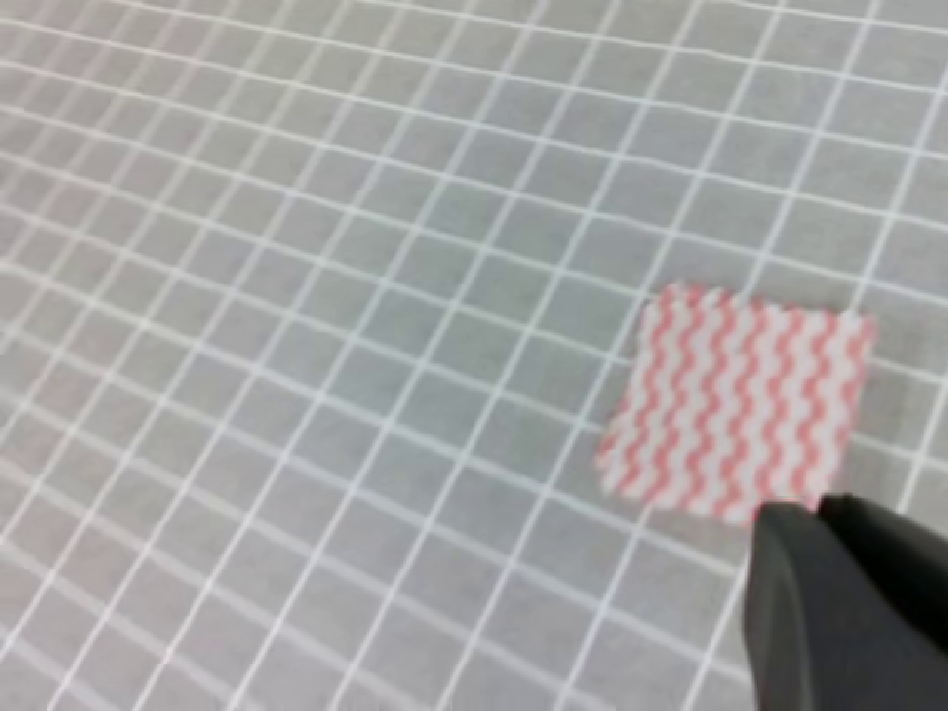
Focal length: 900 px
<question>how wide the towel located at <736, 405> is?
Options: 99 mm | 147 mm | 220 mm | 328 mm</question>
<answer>99 mm</answer>
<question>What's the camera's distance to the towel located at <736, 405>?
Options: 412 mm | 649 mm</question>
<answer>412 mm</answer>
